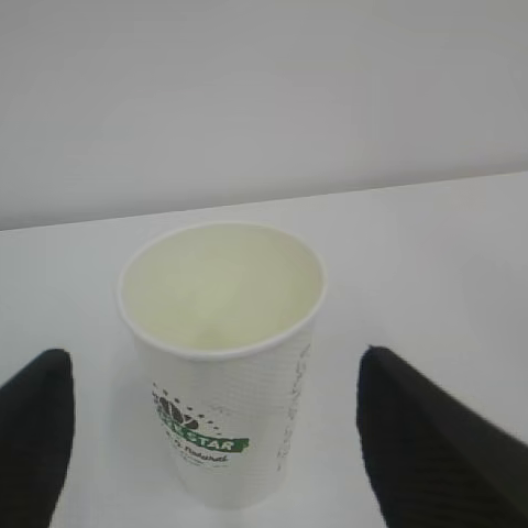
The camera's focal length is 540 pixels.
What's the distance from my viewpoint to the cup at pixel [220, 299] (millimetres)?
270

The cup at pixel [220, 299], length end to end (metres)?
0.122

